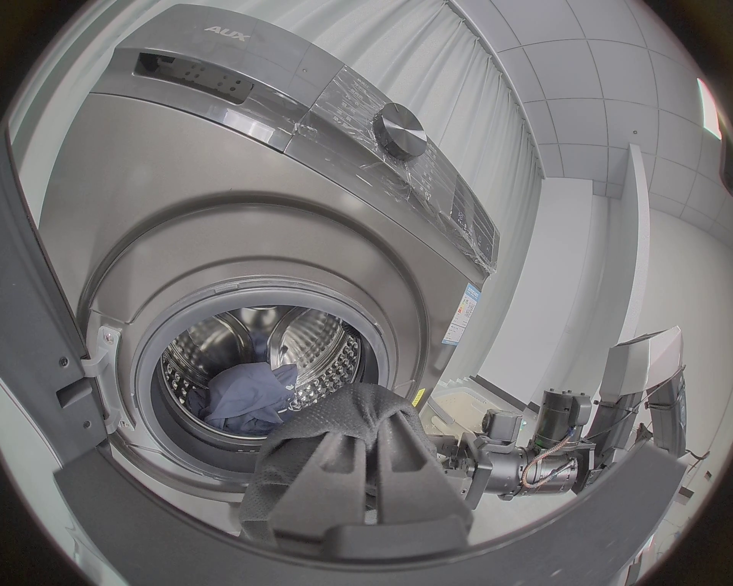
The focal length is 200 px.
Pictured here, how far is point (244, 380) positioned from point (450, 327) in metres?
0.43

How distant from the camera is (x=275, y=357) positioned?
47.0 centimetres

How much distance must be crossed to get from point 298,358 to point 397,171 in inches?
20.96

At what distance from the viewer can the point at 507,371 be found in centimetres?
185.8

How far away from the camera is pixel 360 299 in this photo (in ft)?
0.71

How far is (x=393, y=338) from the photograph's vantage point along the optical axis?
0.26 metres

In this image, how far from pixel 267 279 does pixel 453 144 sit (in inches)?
47.69

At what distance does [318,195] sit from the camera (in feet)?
0.49

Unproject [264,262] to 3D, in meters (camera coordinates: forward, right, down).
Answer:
(0.154, -0.085, -0.026)

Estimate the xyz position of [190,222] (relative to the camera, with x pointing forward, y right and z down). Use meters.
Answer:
(0.113, -0.132, -0.052)

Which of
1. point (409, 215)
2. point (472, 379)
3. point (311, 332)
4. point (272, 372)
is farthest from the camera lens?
point (472, 379)

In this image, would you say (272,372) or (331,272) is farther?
(272,372)

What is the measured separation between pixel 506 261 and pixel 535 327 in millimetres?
877

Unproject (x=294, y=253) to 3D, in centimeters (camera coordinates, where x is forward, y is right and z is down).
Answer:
(16.4, -6.3, -3.4)

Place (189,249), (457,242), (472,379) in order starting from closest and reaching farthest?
1. (189,249)
2. (457,242)
3. (472,379)

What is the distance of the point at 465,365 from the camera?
1868 mm

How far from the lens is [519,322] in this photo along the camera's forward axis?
1.86 meters

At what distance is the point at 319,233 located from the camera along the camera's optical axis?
0.17 metres

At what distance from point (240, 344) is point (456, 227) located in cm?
50.1

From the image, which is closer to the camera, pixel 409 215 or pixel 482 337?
pixel 409 215

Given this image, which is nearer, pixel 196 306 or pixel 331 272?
pixel 196 306

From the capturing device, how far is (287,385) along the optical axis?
444 millimetres

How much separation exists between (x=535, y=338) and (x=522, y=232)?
1140 mm
